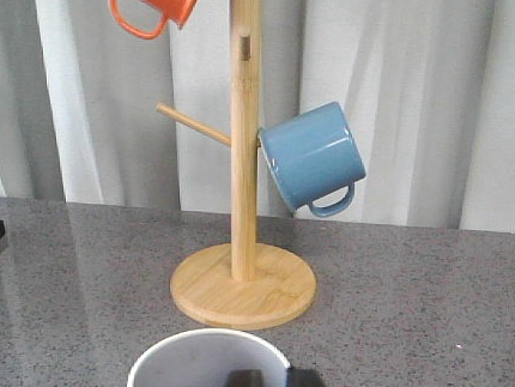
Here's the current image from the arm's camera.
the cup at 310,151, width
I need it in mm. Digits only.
68
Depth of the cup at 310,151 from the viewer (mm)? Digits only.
452
